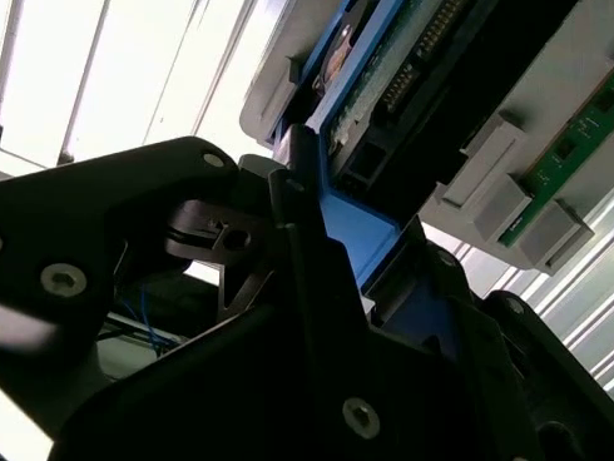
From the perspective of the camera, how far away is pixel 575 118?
0.257 metres

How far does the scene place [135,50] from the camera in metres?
0.245

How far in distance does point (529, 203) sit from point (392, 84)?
19.0cm

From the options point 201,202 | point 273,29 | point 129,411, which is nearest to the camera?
point 129,411

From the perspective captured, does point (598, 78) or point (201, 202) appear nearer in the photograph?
point (201, 202)

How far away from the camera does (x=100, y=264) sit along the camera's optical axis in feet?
0.235

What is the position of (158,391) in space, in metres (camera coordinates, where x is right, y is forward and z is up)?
(-0.019, 0.064, -0.021)

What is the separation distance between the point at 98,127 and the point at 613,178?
0.290m

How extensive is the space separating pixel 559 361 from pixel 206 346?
0.076m

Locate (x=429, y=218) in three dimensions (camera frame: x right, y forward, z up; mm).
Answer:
(72, 292, 7)

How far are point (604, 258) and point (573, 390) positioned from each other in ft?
0.851

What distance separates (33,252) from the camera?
0.069 m

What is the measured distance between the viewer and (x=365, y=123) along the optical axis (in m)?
0.110

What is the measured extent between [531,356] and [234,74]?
0.655ft

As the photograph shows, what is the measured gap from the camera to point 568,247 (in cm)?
27.9

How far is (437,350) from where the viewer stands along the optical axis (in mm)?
95

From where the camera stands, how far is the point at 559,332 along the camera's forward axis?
35.5 cm

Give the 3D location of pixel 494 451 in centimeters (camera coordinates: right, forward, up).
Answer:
(2.6, 7.0, -3.1)

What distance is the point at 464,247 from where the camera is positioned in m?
0.312

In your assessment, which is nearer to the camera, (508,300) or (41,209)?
(41,209)

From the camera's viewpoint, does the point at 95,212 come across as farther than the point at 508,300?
No

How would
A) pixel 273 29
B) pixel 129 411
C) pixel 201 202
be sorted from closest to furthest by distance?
pixel 129 411 → pixel 201 202 → pixel 273 29
